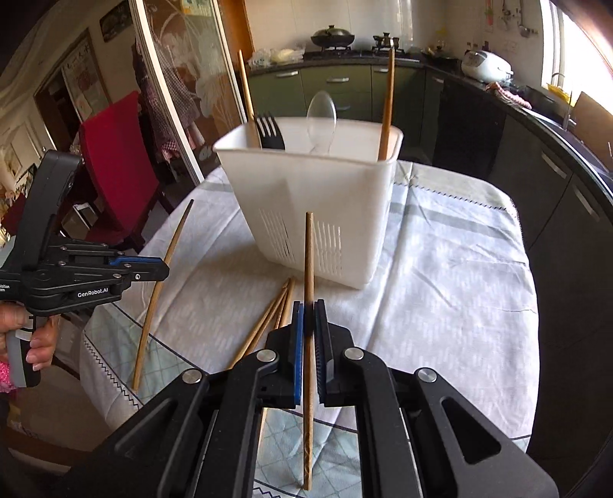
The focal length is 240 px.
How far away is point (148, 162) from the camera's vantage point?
98.0 centimetres

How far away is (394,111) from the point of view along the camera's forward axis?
1391 mm

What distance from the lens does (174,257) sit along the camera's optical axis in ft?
1.054

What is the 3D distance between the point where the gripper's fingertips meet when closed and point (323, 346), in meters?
0.046

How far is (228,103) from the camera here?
3.867 ft

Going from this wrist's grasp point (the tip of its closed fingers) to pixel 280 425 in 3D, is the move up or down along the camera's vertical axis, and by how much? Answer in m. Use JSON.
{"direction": "down", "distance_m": 0.120}

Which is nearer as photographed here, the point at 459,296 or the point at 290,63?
the point at 459,296

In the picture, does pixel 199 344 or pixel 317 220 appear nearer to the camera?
pixel 317 220

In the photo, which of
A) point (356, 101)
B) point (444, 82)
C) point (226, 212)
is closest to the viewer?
point (226, 212)

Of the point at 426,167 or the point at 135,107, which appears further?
the point at 135,107

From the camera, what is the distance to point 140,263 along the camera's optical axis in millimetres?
174

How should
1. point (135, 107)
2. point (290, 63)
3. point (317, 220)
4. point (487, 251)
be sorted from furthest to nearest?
point (290, 63) > point (135, 107) > point (487, 251) > point (317, 220)

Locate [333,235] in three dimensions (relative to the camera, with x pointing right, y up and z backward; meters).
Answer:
(0.024, 0.015, -0.191)

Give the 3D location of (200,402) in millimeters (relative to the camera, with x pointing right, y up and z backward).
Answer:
(-31, -44, -55)

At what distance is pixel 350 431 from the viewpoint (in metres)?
0.160

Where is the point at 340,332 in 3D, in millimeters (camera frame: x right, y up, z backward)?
(15, -33, -94)

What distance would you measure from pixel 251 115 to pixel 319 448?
0.308 m

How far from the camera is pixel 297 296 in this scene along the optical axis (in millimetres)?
255

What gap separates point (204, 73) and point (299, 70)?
66.0 centimetres

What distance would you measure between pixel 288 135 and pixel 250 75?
5.041 ft

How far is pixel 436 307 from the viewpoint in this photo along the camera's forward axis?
22.0cm

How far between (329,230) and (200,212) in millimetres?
281

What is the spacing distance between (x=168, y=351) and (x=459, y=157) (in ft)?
4.763

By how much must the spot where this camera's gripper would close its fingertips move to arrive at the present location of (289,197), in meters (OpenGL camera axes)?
(-0.013, 0.079, -0.048)

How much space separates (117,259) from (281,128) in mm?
195

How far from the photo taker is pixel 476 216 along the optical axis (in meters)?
0.289

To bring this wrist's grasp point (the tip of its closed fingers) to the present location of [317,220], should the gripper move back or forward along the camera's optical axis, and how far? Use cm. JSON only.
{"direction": "forward", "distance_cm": 5.6}
